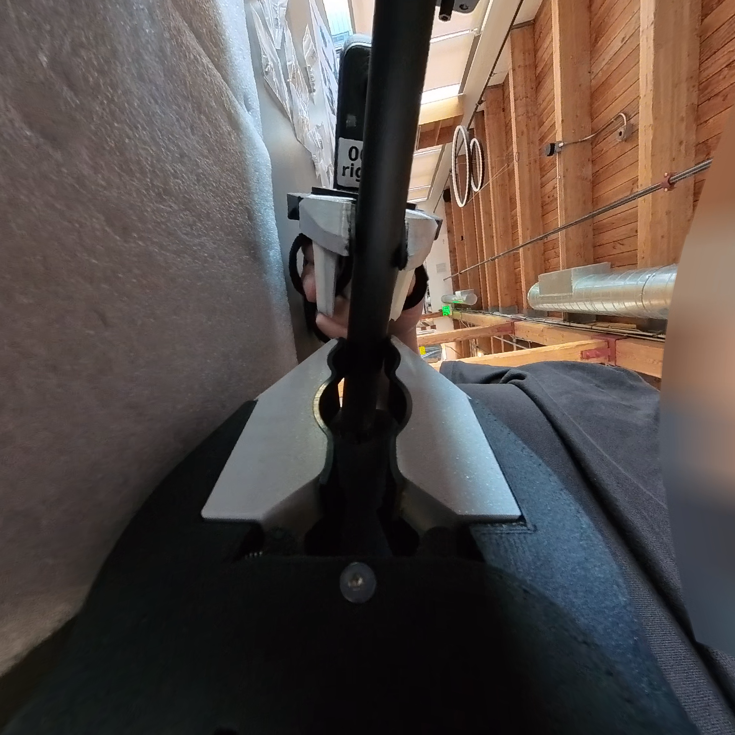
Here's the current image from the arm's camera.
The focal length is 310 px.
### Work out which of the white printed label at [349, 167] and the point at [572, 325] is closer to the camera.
The white printed label at [349, 167].

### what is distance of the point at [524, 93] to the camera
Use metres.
4.312 metres.

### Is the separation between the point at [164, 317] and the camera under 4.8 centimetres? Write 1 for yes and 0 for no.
0

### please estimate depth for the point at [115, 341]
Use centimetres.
6.9 centimetres.

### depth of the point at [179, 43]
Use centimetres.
10.9 centimetres.

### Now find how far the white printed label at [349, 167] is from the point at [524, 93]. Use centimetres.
592.7 centimetres.

